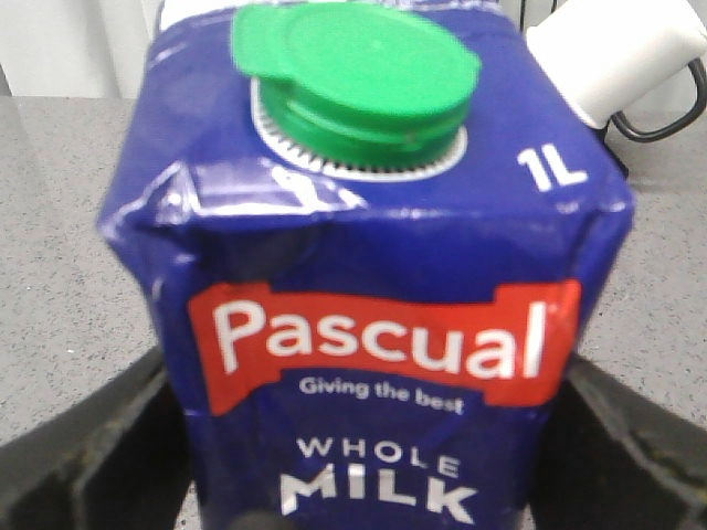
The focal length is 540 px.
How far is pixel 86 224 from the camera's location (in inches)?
16.19

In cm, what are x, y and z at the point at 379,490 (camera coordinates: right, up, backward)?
(0.4, -3.9, -8.4)

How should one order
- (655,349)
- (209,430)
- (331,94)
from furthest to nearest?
(655,349), (209,430), (331,94)

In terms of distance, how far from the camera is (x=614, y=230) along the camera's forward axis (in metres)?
0.060

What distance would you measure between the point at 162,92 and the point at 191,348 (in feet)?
0.113

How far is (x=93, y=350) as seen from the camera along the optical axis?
30.8cm

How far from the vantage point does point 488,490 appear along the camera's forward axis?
0.277 ft

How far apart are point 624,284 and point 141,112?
0.349 m

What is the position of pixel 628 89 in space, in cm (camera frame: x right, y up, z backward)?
(18.0, 9.9, -36.0)

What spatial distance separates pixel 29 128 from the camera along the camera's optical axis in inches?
21.57

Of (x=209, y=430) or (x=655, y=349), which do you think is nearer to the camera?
(x=209, y=430)

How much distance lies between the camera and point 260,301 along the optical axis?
0.213 feet

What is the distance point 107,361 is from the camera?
0.302m

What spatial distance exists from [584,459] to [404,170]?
5.1 cm

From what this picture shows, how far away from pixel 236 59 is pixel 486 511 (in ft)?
0.255

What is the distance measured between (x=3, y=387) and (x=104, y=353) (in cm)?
5.0

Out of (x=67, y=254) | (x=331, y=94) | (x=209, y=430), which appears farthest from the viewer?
(x=67, y=254)

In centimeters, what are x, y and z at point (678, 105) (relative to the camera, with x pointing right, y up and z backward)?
(34.7, 14.4, -58.4)

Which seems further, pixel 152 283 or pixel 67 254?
pixel 67 254

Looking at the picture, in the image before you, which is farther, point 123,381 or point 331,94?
point 123,381

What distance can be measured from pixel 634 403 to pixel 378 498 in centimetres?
4.1

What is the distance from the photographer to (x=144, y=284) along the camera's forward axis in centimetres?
6.3

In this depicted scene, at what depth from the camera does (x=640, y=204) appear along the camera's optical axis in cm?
42.8
